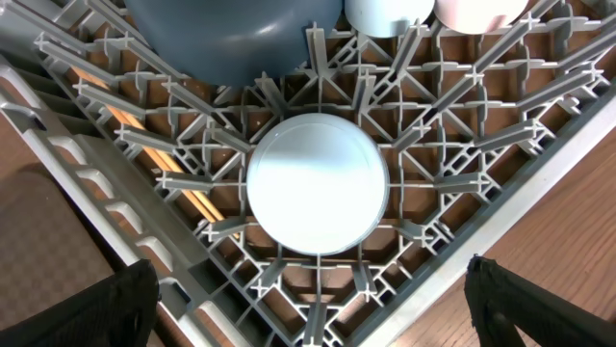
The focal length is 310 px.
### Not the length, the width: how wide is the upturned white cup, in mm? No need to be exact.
101 mm.

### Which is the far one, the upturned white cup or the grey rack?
The grey rack.

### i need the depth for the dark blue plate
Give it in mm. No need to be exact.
229 mm.

